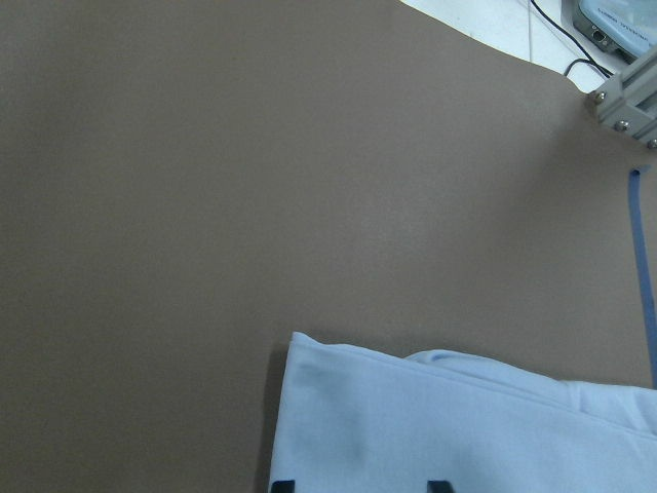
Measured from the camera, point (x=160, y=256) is 0.20 metres away.
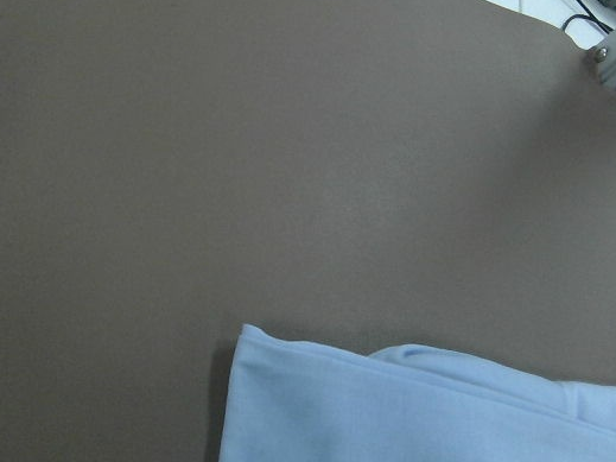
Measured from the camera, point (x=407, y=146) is 0.27 metres away.
